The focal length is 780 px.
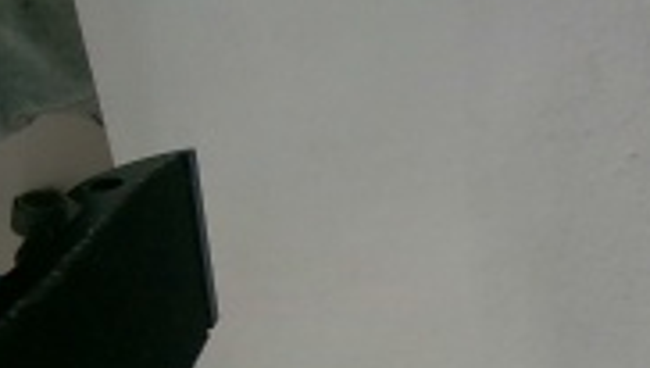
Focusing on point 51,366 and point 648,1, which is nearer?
point 51,366

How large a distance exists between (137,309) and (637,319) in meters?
0.210

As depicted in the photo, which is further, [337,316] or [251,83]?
[337,316]

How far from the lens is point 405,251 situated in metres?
0.260

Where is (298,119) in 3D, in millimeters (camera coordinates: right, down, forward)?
(-7, -20, 250)

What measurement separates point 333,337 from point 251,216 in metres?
0.052

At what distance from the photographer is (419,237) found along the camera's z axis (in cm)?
25.7

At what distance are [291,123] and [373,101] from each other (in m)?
0.027

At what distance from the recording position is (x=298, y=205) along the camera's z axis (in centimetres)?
26.1

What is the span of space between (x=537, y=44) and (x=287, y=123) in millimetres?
82

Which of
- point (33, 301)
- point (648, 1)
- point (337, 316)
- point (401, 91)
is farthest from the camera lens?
point (337, 316)

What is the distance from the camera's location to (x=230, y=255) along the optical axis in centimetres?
27.3

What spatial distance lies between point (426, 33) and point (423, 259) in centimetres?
7.6

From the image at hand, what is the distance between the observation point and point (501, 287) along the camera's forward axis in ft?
0.847

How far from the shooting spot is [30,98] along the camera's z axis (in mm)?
387

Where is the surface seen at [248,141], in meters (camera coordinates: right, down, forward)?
(-0.023, -0.014, 0.256)

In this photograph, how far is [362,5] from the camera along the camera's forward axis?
23.2cm

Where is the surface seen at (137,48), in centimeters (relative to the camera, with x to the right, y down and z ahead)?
(-5.6, -4.2, 25.1)

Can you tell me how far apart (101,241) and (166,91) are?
0.179 metres

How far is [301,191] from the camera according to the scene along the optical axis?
25.9 cm

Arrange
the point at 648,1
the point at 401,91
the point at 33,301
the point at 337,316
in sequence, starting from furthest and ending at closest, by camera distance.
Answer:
the point at 337,316 → the point at 401,91 → the point at 648,1 → the point at 33,301

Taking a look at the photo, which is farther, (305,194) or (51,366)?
(305,194)

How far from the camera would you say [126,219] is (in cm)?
8.6
